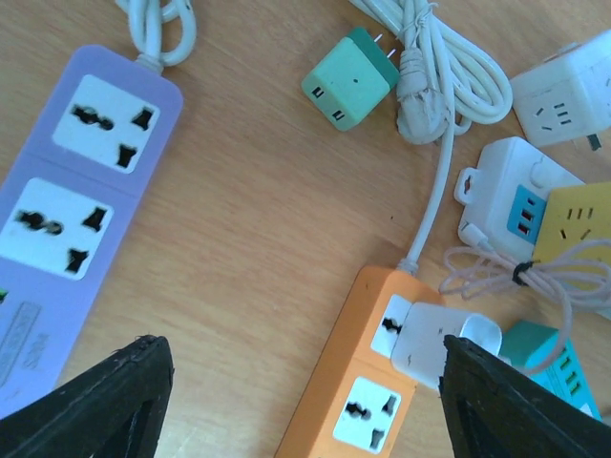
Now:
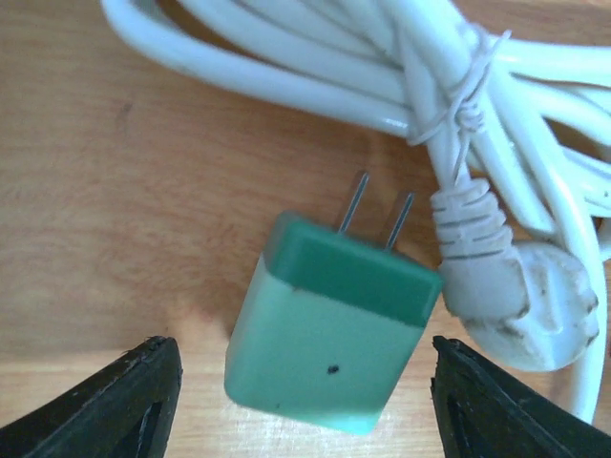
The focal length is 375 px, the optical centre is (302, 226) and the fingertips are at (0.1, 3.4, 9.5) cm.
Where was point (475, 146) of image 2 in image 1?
[419, 36]
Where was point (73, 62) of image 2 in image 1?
out of view
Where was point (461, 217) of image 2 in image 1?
[411, 57]
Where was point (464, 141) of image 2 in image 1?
[417, 31]
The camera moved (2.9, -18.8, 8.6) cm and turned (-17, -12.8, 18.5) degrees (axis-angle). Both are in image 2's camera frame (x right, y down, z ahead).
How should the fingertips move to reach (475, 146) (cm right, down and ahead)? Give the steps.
Same point in image 1: (419, 36)
Lens distortion: small
Corrected for the turn = (419, 36) rotated by (17, 12.8, -18.5) degrees = (448, -222)
Shift in y = -222 - 146 = -368 px
Pixels from centre = -222 - 226 = -448 px
Depth = (focal length × move down - pixels from centre × move ahead) / shift = (375 × (-18.8) - (-448) × 8.6) / (-368) = (-7050 - (-3852.8)) / (-368) = -3197.2 / (-368) = 8.7 cm
Right of the camera = (x - centre x) × depth / focal length = (475 - 302) × 8.7 / 375 = 4.0 cm
Down from the camera = (y - centre y) × depth / focal length = (146 - 226) × 8.7 / 375 = -1.9 cm
From the fingertips = (right, down, depth) - fingertips = (4.0, -1.9, 8.7) - (0.1, 3.4, 9.5) = (3.9, -5.3, -0.8) cm
Is that point where the fingertips would close? no
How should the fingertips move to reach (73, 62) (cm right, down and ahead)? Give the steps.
Same point in image 1: out of view, so can't triangulate
Estimated depth ≈ 8.9 cm
Right of the camera = (x - centre x) × depth / focal length = (73 - 302) × 8.9 / 375 = -5.4 cm
Down from the camera = (y - centre y) × depth / focal length = (62 - 226) × 8.9 / 375 = -3.9 cm
From the fingertips = (right, down, depth) - fingertips = (-5.4, -3.9, 8.9) - (0.1, 3.4, 9.5) = (-5.5, -7.3, -0.6) cm
Is that point where the fingertips would close? no
